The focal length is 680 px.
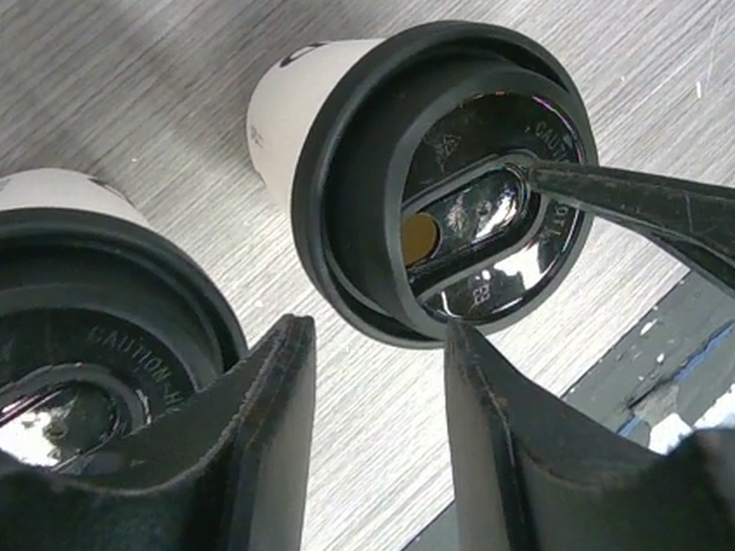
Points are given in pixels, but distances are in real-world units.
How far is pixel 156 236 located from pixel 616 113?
255mm

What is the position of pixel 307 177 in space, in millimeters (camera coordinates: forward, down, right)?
(159, -23, -14)

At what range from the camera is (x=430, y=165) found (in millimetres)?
157

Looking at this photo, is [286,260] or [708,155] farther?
[708,155]

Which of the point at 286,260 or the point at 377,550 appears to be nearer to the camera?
the point at 286,260

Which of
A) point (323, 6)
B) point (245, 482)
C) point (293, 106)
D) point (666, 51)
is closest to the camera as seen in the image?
point (245, 482)

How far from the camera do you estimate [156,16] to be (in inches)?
9.22

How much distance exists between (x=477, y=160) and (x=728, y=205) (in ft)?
0.200

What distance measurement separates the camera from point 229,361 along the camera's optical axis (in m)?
0.167

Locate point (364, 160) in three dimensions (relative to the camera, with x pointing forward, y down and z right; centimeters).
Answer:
(15.3, -2.6, 0.0)

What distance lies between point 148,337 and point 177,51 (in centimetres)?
13.4

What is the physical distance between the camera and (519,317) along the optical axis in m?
0.189

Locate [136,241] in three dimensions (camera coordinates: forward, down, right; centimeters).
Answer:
(15.2, -0.8, -5.1)

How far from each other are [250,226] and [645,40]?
0.211 metres

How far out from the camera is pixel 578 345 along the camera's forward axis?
38.0 centimetres

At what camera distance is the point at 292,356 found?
0.116m

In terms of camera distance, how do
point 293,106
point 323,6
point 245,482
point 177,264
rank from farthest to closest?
1. point 323,6
2. point 293,106
3. point 177,264
4. point 245,482

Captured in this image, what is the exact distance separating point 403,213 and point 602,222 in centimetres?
22.9

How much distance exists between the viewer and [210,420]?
0.293ft

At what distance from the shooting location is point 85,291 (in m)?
0.138

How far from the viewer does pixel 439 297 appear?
0.173 m

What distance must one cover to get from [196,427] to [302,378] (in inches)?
1.11

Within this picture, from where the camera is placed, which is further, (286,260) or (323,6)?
(286,260)
